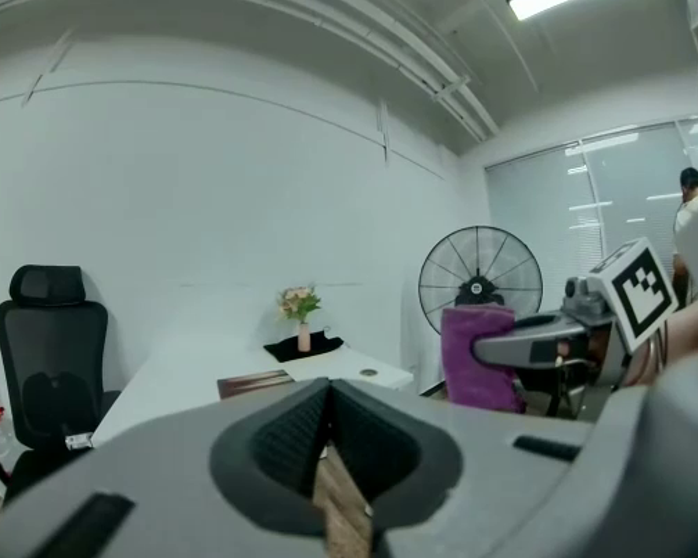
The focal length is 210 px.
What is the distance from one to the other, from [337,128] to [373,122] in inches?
17.35

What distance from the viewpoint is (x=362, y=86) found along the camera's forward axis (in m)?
1.432

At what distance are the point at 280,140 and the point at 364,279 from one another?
99.2 centimetres

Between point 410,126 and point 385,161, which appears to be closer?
point 385,161

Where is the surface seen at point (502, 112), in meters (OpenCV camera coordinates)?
(1.858, -1.957, 1.787)

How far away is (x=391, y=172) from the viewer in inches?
61.07

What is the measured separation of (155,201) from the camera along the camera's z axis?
26.67 inches

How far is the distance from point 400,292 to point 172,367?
1.450 metres

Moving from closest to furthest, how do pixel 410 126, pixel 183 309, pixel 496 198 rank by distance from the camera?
pixel 183 309 → pixel 410 126 → pixel 496 198

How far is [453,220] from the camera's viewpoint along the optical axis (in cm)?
211.3

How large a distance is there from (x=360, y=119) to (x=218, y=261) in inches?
57.91

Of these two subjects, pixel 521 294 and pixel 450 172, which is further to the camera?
pixel 450 172

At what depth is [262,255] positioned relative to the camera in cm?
97.8

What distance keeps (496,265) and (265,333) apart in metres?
1.419

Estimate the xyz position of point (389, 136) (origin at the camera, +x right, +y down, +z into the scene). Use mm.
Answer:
(362, -1210, 1560)

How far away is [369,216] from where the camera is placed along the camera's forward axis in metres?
1.390

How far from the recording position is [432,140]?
201.1 cm

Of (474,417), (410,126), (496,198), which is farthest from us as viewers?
(496,198)

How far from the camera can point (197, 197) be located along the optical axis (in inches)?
31.02

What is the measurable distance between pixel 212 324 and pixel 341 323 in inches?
28.04

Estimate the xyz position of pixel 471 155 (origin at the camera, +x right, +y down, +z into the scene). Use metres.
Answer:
(1.557, -1.533, 2.207)

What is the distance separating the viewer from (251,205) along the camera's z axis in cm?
94.1
